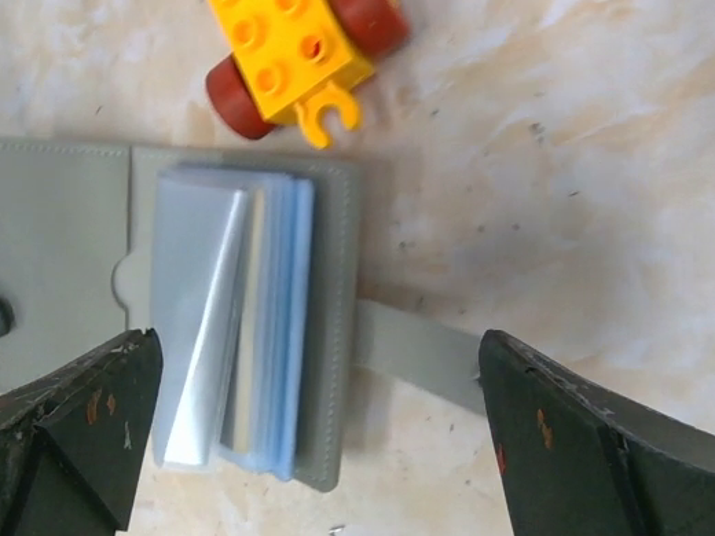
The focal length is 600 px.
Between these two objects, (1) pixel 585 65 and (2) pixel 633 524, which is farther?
(1) pixel 585 65

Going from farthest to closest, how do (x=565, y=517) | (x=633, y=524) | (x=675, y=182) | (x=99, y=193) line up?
(x=99, y=193), (x=675, y=182), (x=565, y=517), (x=633, y=524)

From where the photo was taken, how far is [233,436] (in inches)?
7.42

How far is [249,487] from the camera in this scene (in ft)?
0.73

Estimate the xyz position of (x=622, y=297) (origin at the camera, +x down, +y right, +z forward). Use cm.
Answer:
(0.8, 7.3, 16.8)

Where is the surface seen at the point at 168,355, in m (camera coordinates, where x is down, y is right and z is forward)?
(0.028, -0.061, 0.188)

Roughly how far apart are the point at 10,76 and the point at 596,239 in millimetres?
245

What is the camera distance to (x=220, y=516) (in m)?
0.23

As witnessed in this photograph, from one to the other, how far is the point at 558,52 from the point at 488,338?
84 mm

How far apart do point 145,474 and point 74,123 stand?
0.15 metres

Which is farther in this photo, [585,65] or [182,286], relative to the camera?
[182,286]

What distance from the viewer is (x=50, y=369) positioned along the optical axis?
232 mm

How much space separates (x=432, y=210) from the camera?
18.5cm

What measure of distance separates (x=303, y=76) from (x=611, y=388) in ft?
0.41

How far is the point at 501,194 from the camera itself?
0.18 m

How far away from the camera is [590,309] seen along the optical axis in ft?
0.56

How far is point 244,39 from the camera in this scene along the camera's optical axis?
0.17 meters

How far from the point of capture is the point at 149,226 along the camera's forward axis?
21.8 cm

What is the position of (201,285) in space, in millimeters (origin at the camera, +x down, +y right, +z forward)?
(5, -48, 182)

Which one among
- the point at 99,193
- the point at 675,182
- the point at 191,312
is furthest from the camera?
the point at 99,193

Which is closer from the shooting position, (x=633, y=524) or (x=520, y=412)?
(x=633, y=524)

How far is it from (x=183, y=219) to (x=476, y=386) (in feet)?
0.34

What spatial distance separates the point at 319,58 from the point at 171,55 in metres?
0.08
